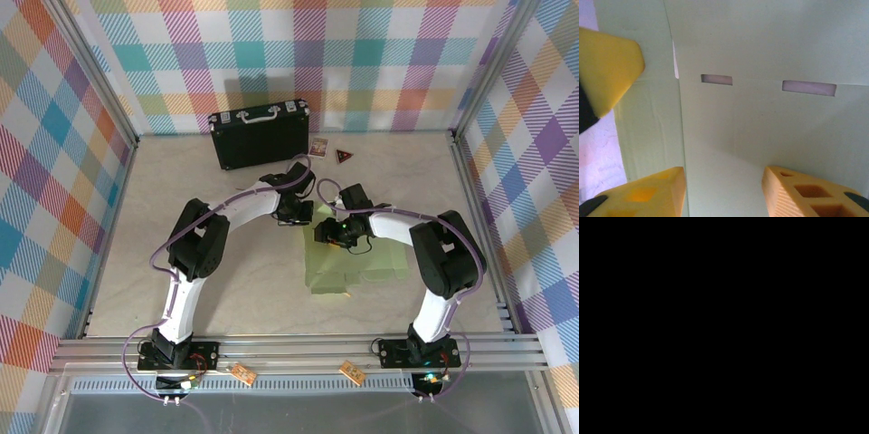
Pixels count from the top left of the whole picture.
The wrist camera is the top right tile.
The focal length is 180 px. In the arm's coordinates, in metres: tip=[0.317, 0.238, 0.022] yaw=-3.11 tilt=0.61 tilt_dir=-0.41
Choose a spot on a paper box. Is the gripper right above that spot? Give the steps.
Paper box: at (760, 126)
Spot straight below the gripper: (735, 166)
Offset right in the image ~ 0.015 m
Offset up in the image ~ 0.027 m
Image right, in the arm's axes = (cos(yaw), sin(yaw)) = (cos(-3.11), sin(-3.11)) = (-1.000, -0.032)
Image up, in the arm's axes = (-sin(yaw), cos(yaw)) = (0.032, -1.000)
Move = offset right * image right + offset up * image up = 0.015 * (-1.000, -0.032) + 0.027 * (0.032, -1.000) = (-0.014, -0.027) m
Target = tip + move = (0.317, 0.238) + (-0.014, -0.027) = (0.303, 0.211) m
Distance to move = sqrt((-0.014)**2 + (-0.027)**2) = 0.030 m
Lined up (within 0.02 m)? 0.030 >= 0.02, so no
